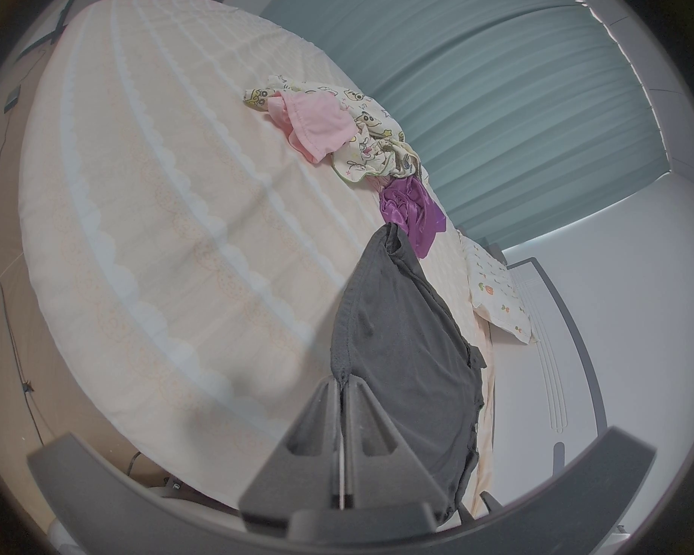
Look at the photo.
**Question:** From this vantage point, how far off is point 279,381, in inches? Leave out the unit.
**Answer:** 5.1

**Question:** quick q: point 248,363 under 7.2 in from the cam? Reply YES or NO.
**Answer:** YES

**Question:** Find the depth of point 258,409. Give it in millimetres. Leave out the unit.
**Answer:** 112

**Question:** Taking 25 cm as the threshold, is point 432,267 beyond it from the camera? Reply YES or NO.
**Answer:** YES

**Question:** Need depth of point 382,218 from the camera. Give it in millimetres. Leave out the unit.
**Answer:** 362

